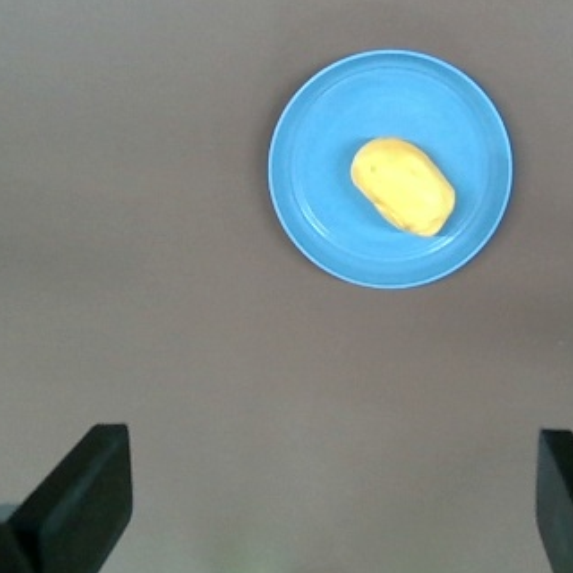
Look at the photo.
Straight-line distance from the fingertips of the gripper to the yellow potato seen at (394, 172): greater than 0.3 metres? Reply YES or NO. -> YES
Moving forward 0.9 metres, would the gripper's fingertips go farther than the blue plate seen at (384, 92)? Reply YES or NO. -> YES
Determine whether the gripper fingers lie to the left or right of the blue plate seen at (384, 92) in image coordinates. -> left
